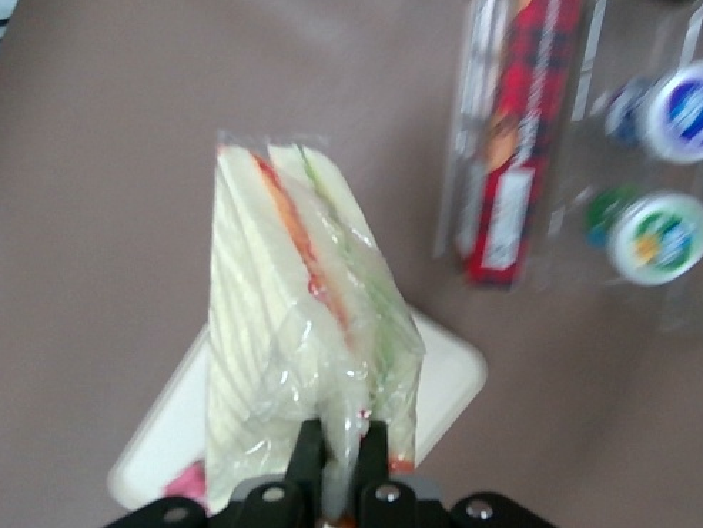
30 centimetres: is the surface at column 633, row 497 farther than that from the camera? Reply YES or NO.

YES

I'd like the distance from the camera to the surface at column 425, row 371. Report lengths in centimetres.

Its depth is about 55.7 centimetres.

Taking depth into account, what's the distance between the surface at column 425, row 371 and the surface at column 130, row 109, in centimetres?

Just about 38.1 centimetres.

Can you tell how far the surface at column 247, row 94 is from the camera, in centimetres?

The depth is 50.8 centimetres.

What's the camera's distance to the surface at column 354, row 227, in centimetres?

Its depth is about 20.4 centimetres.

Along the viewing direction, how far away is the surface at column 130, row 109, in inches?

20.6 inches.

